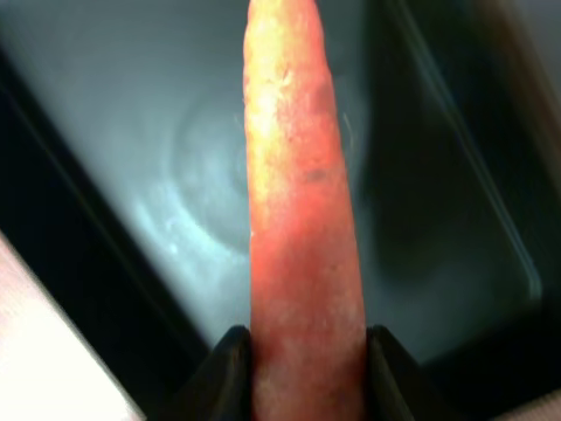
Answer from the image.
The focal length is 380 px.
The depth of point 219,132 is 0.165 metres.
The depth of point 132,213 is 0.179 metres.
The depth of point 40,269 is 0.148 metres.
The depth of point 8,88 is 0.170 metres.
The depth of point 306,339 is 0.076 metres.
